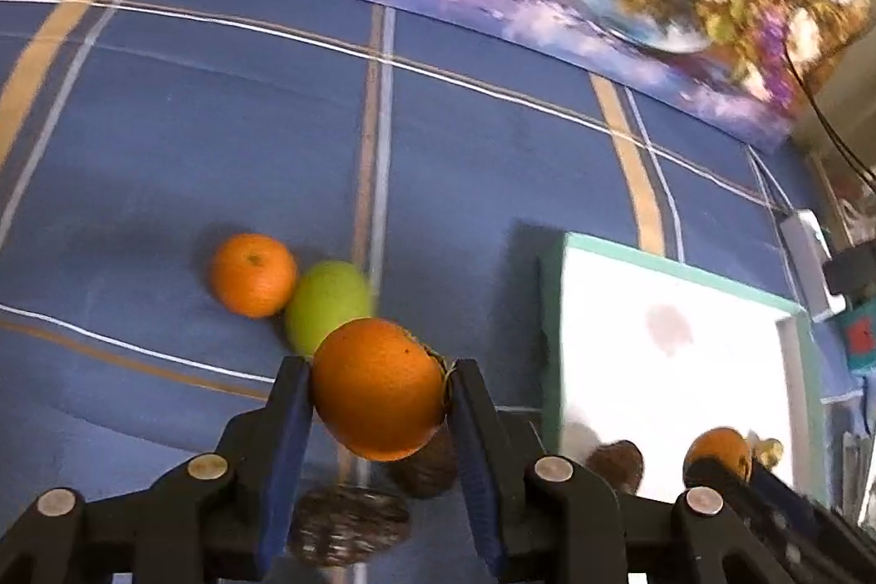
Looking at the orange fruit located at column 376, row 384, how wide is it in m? 0.033
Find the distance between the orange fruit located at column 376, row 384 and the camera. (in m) 0.105
